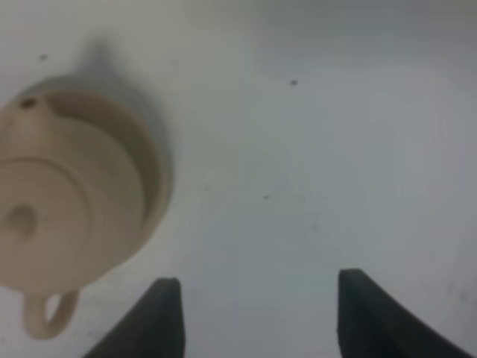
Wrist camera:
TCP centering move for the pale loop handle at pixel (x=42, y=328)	4.8 inches left / 4.9 inches down.
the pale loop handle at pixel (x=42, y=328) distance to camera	11.3 inches.
